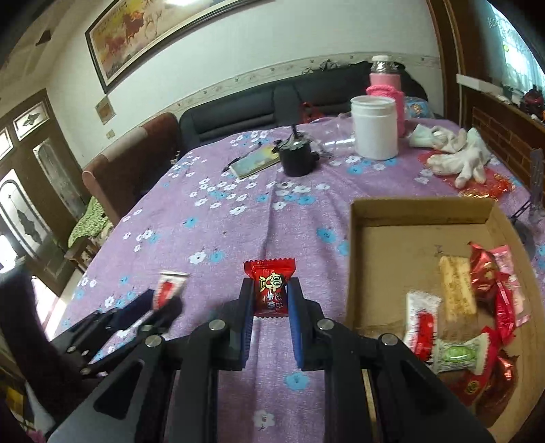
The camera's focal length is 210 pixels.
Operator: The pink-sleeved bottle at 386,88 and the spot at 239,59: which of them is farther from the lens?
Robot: The spot at 239,59
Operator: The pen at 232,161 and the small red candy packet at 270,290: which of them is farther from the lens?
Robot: The pen
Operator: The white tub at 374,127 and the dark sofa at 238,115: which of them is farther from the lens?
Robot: The dark sofa
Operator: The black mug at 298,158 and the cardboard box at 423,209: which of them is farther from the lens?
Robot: The black mug
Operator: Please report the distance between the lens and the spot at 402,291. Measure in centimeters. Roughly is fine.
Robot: About 16cm
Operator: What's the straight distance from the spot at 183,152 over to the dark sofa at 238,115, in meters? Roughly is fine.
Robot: About 0.55m
